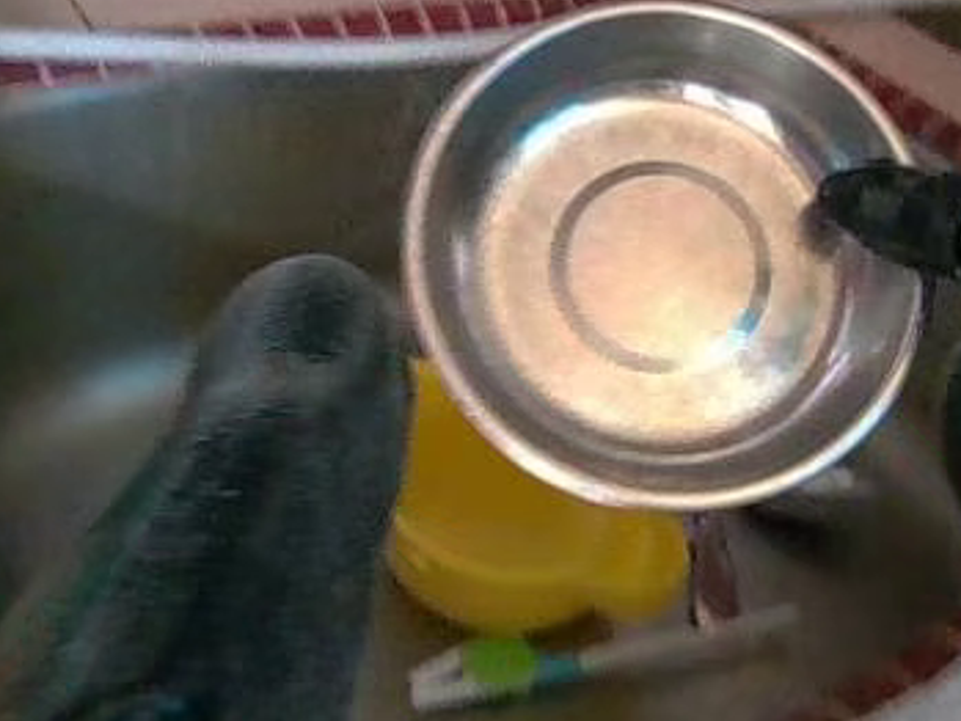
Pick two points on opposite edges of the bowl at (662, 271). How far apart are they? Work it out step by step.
Real size ≈ 15.3 cm
Edges: (662, 4), (662, 507)
Size in pixels = 507 - 4 = 503 px
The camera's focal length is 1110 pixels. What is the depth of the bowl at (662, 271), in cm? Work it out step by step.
Depth = focal length · real size / size in pixels = 1110 · 15.3 / 503 = 33.8 cm
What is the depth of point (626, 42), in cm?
34.6
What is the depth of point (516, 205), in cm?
34.6
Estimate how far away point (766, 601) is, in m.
0.455
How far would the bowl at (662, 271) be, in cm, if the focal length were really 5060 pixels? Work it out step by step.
Depth = focal length · real size / size in pixels = 5060 · 15.3 / 503 = 153.9 cm
